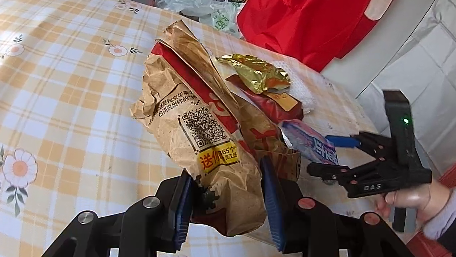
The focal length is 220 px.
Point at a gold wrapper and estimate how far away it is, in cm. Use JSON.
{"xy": [258, 75], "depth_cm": 37.3}
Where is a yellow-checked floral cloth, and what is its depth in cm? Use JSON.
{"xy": [40, 75], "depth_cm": 20.2}
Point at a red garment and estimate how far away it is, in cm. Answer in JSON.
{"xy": [306, 14], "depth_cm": 54.2}
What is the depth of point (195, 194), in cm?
9.7
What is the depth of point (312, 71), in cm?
67.1
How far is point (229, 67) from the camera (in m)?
0.43
